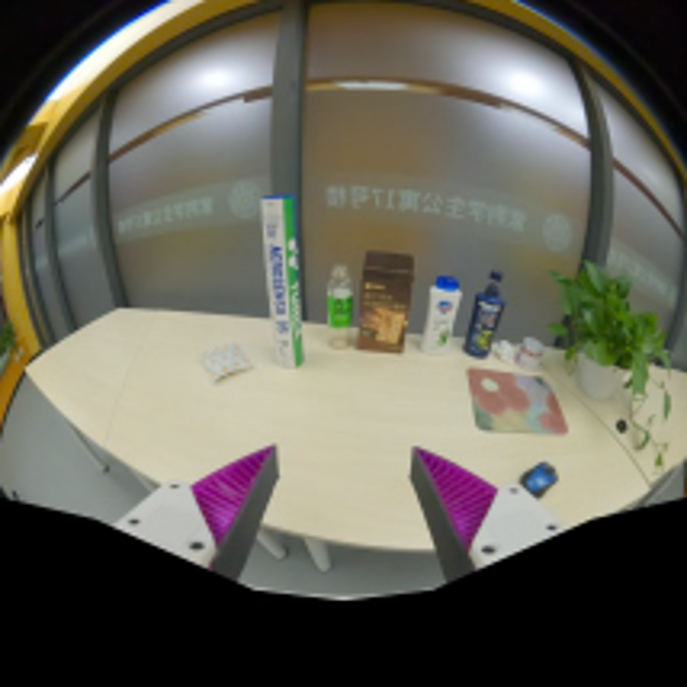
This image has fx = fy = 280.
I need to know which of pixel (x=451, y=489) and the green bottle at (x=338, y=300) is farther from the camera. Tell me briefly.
The green bottle at (x=338, y=300), by depth.

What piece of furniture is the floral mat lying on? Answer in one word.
Table

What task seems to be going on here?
Getting ready to pick something up

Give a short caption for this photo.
Gripper facing a table of assorted items

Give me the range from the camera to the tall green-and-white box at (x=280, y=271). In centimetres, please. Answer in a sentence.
It's about 53.0 centimetres away.

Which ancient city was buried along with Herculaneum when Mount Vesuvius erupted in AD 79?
Pompeii

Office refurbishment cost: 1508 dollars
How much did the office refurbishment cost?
The office refurbishment cost 1508 dollars.

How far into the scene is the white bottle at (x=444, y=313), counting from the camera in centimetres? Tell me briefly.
Roughly 64.6 centimetres from the viewpoint.

